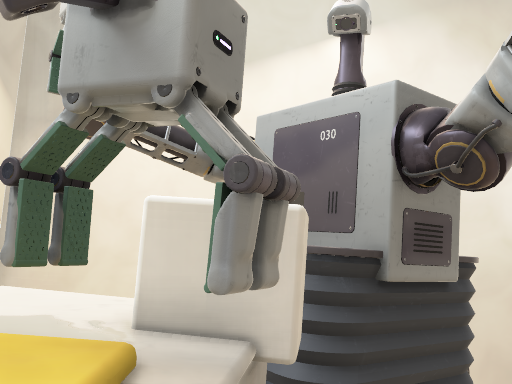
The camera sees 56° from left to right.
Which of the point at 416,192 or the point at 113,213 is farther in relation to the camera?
the point at 113,213

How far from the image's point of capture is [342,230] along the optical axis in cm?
74.8

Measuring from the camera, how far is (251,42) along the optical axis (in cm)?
316.1

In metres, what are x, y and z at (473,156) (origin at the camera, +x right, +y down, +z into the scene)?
(0.275, -0.045, 0.610)

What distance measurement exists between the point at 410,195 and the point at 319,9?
269.6 cm

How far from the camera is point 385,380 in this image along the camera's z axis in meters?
0.68

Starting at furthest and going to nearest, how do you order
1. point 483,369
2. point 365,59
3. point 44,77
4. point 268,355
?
point 44,77, point 365,59, point 483,369, point 268,355

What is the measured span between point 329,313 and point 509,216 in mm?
2582

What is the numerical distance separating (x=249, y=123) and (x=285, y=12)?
771mm

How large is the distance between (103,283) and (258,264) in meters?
3.11

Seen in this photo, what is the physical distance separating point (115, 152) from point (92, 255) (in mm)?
3055

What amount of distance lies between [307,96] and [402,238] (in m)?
2.47

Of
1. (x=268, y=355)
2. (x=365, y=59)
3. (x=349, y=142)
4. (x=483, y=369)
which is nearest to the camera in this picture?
(x=268, y=355)

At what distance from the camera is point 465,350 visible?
2.726 ft

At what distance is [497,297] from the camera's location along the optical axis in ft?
9.15

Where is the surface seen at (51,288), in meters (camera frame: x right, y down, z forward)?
(-1.339, 0.632, 3.158)

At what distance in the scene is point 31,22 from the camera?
11.140 ft

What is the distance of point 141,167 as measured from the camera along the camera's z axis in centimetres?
316.7

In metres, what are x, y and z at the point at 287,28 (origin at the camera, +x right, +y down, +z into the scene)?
(0.205, -1.064, 3.138)

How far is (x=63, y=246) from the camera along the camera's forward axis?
27.4 cm

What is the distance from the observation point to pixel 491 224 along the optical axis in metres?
2.84

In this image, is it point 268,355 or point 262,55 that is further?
point 262,55

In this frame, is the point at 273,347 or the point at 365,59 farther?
the point at 365,59
